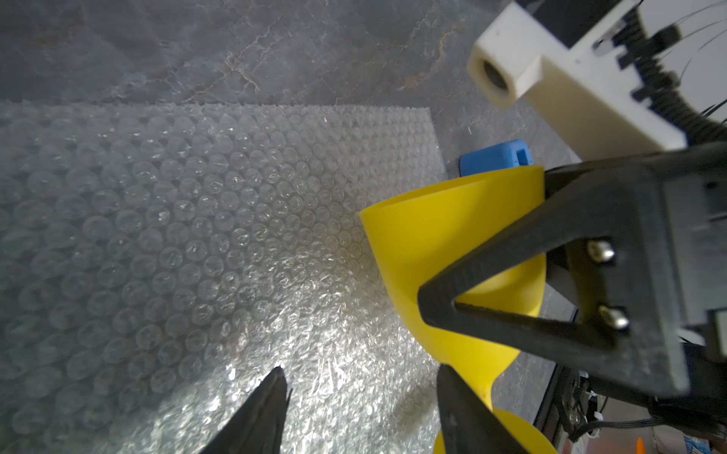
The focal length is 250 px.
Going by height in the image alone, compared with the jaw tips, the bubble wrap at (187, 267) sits higher.
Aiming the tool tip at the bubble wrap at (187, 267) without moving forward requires 8.3 centimetres to the left and 1.8 centimetres up.
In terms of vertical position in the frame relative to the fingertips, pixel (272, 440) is further down.
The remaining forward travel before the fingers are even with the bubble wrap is 3.9 centimetres.
